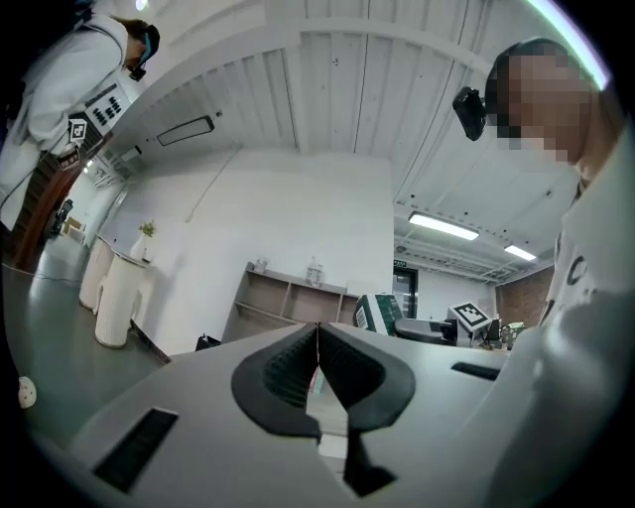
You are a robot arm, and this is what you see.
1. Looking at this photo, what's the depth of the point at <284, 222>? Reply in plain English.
The camera is 118.1 centimeters from the point at <284, 222>.
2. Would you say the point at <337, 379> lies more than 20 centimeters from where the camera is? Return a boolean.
false
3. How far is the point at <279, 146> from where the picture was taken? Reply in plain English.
It's 166.3 centimeters away.
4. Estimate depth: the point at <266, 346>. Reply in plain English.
Its depth is about 7.2 centimeters.
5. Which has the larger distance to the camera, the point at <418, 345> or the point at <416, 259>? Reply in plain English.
That's the point at <416, 259>.
